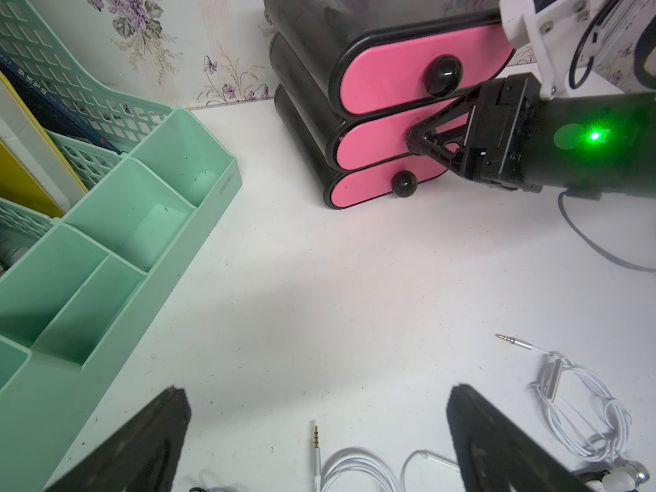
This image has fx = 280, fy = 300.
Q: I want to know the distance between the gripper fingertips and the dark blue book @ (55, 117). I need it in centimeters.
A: about 39.3cm
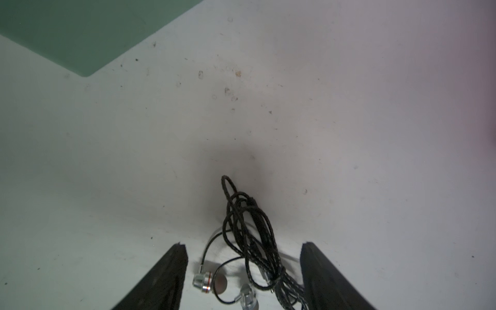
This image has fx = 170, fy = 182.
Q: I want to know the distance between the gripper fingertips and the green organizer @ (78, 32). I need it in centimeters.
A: about 13.8cm
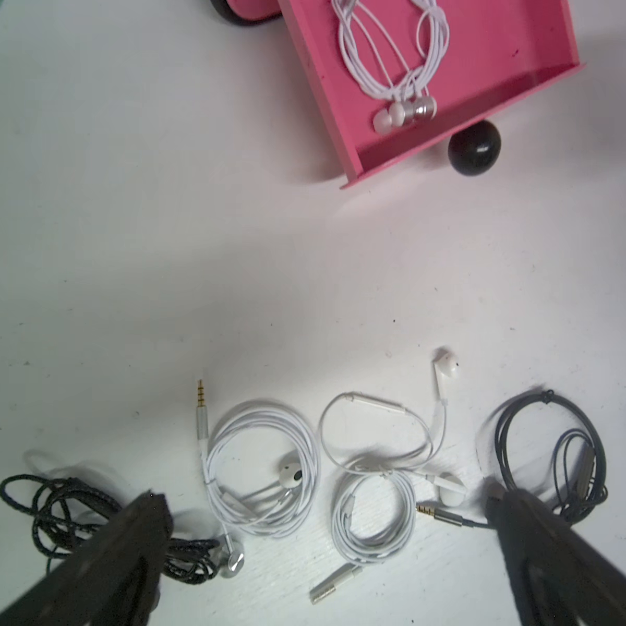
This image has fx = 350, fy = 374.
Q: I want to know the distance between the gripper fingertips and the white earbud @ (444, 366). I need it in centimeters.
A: about 15.1cm
